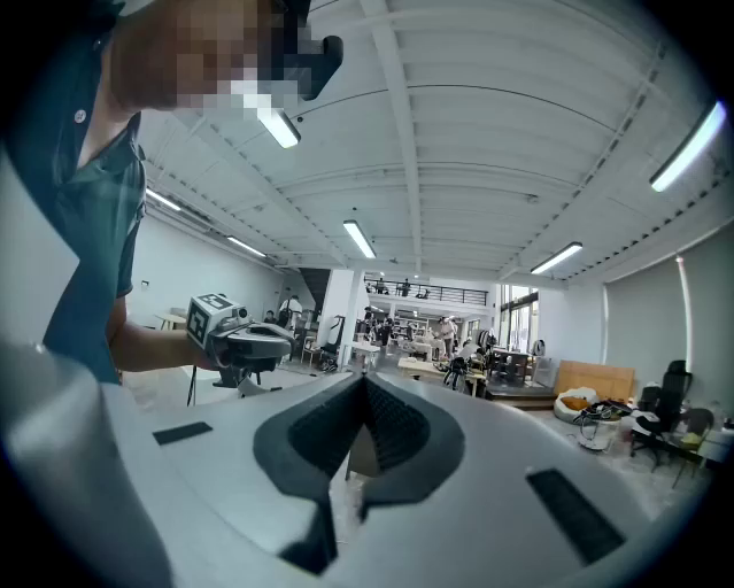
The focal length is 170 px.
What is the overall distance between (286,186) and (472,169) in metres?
2.291

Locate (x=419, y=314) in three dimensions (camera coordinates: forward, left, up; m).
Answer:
(5.774, -1.821, -0.698)

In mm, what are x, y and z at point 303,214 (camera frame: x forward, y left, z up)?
(2718, 1096, 1381)

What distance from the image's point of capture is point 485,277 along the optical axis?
3.513 meters

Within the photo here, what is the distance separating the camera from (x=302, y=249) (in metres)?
4.468

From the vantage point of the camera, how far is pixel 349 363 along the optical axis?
4.247 m

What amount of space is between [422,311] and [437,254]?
2807 millimetres

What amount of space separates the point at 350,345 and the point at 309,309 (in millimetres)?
2631

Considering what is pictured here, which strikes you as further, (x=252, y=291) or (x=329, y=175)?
(x=252, y=291)

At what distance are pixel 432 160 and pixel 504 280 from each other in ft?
11.216

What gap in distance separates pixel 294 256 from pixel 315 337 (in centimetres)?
240.7

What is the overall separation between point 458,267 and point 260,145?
13.803 ft

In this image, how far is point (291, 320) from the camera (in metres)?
3.805

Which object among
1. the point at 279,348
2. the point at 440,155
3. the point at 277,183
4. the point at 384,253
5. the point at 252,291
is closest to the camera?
the point at 279,348

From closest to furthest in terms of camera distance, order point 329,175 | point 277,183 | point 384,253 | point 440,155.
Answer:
point 440,155 → point 329,175 → point 277,183 → point 384,253

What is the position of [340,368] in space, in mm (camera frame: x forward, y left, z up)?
(3969, 639, -1798)

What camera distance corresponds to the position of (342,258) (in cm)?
432.4

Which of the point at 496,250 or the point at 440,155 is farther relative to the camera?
the point at 496,250

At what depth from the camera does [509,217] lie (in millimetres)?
1747

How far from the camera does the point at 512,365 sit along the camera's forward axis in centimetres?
377.1

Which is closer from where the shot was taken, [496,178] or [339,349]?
[496,178]

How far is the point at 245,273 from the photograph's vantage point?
4.391 m

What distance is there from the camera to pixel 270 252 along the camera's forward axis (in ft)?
14.014
